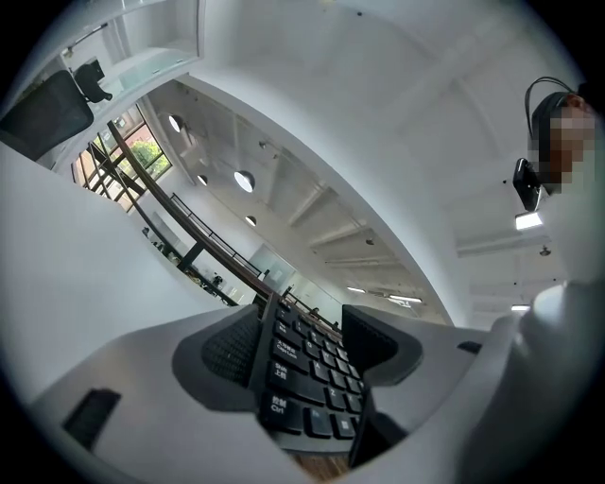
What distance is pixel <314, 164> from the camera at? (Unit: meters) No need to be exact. ~1.3 m
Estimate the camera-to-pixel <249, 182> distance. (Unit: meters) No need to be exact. ~2.6 m
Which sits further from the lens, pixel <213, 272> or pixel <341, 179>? Pixel <213, 272>
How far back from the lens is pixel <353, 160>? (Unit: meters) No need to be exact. ~1.3 m
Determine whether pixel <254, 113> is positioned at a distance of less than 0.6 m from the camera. No
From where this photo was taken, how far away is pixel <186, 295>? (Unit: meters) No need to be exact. ~0.5 m
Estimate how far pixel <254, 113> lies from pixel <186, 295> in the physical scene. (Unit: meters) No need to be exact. ~1.6 m
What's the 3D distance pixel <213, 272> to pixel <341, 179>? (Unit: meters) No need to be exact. ~6.3 m
